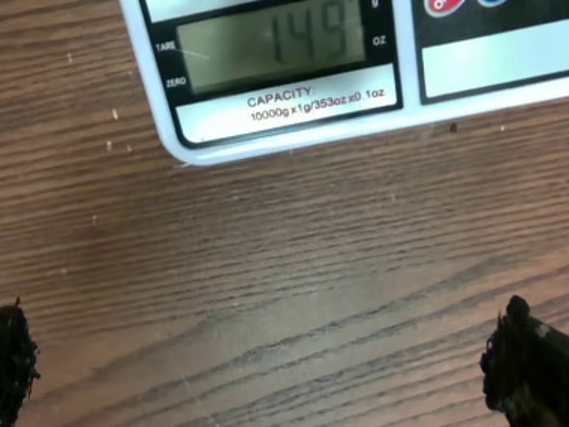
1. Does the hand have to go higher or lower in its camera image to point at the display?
Up
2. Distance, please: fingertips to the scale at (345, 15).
8.8cm
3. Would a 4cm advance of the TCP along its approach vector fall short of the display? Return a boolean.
True
